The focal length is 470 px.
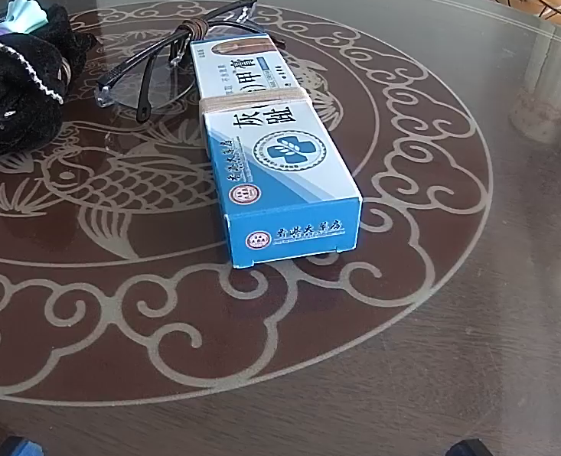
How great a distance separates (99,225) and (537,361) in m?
0.161

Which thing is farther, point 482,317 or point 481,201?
point 481,201

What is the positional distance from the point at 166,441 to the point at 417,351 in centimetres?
7.8

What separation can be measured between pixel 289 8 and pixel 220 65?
0.178m

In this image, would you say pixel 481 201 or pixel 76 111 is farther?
pixel 76 111

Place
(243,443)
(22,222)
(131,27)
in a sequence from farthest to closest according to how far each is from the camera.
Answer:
(131,27)
(22,222)
(243,443)

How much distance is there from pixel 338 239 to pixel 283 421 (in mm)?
60

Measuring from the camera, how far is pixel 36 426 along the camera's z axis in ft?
0.355

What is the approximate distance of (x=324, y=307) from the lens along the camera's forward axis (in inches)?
5.68

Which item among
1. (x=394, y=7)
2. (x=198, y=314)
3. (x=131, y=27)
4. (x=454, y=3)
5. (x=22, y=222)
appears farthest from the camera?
(x=454, y=3)

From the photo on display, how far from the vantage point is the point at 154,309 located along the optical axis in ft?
0.457

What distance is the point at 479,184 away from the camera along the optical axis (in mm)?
198

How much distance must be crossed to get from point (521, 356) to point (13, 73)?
218 mm

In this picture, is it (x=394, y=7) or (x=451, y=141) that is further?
(x=394, y=7)

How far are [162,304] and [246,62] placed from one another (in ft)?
0.406

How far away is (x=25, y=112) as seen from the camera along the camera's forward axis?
17.4 cm

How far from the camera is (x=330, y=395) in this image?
0.404 feet

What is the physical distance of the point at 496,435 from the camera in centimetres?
11.6

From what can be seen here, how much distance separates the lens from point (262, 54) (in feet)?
0.706

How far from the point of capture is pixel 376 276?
155 millimetres

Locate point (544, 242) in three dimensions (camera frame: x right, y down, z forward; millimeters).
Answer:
(111, 2, 176)

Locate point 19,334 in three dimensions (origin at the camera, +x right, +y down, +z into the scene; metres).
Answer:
(-0.082, 0.031, 0.129)

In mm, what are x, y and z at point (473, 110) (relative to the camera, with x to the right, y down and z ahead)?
(110, -70, 249)
